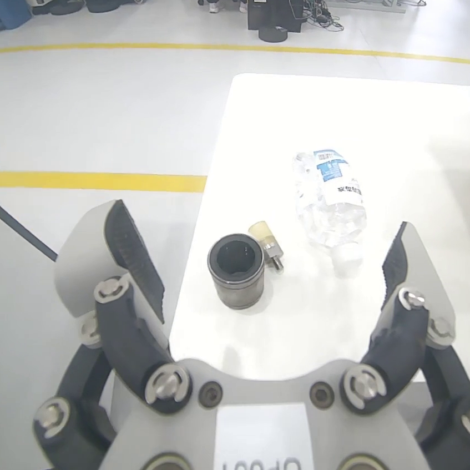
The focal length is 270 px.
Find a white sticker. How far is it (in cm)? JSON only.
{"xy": [262, 445], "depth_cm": 5.0}
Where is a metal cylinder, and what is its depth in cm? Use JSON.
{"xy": [235, 259], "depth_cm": 26.2}
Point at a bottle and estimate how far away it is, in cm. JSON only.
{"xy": [328, 196], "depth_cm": 31.2}
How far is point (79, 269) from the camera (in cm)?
8.6
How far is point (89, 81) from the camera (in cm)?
173.1
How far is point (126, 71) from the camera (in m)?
1.816
